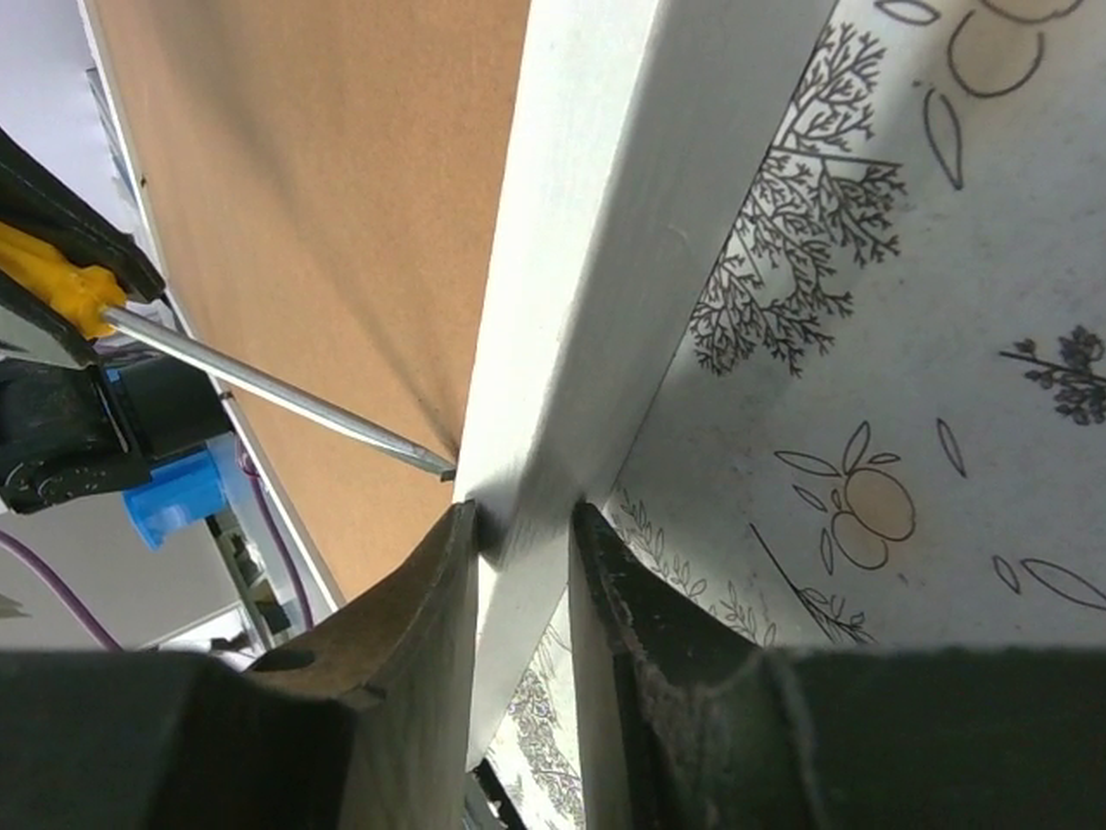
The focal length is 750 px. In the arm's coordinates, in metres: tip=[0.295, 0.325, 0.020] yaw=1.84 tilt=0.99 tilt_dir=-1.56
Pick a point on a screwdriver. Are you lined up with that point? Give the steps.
Screwdriver: at (82, 293)
Spot straight below the gripper: (585, 486)
Offset right in the picture: about -0.088 m
Offset up in the picture: about 0.030 m
Picture right, in the arm's axes = (cos(yaw), sin(yaw)) = (cos(1.84), sin(1.84)) = (-0.266, 0.964)
Picture up, in the arm's axes = (-sin(yaw), cos(yaw)) = (-0.964, -0.266)
Move = offset right * picture right + offset up * picture up = -0.088 * (-0.266, 0.964) + 0.030 * (-0.964, -0.266) = (-0.006, -0.093) m
Goal = tip + move = (0.295, 0.325) + (-0.006, -0.093) = (0.289, 0.232) m
Distance to move = sqrt((-0.006)^2 + (-0.093)^2) = 0.093 m
Lined up (within 0.02 m)? 0.093 >= 0.02, so no
